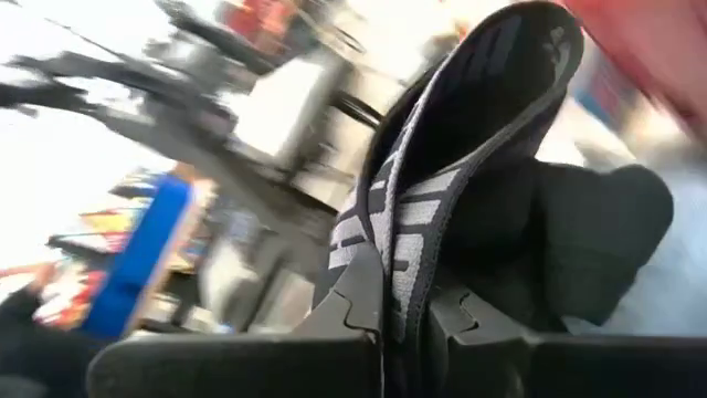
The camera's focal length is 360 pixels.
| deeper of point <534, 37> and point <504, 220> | Point <504, 220> |
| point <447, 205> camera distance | 3.3 inches |
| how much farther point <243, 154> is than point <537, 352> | 15.5 inches |
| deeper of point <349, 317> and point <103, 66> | Point <103, 66> |
